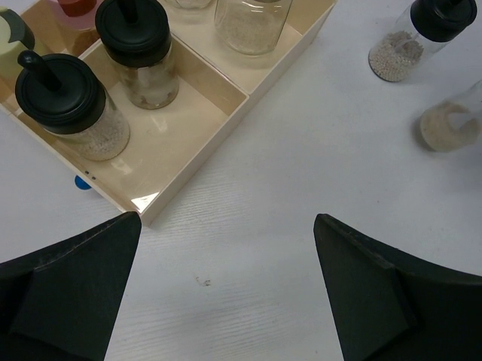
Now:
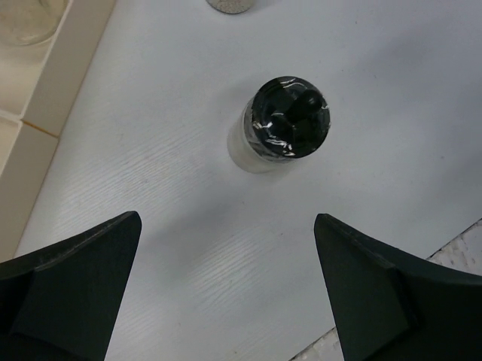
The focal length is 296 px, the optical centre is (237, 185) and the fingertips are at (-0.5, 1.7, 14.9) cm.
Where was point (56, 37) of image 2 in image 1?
[282, 58]
